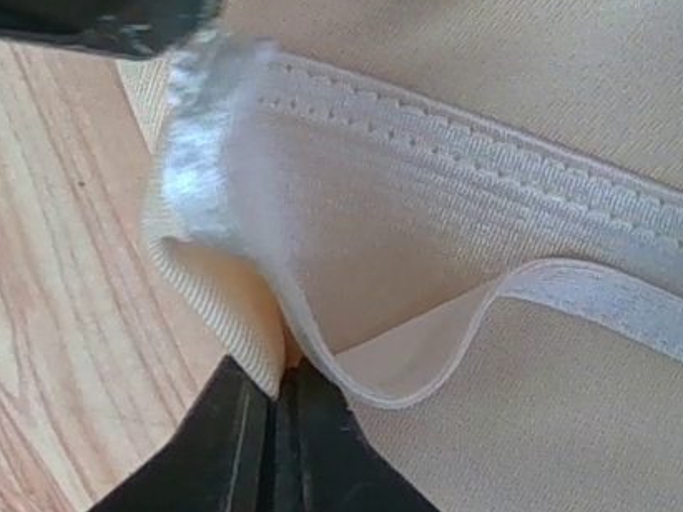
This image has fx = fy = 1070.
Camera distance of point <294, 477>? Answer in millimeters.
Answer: ~98 mm
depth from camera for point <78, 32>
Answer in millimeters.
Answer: ~98 mm
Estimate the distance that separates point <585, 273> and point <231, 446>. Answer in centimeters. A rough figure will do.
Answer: ~7 cm
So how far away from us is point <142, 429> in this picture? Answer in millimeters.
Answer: ~176 mm
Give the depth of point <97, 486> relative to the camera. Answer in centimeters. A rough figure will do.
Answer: ~18 cm
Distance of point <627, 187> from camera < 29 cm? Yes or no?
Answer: yes
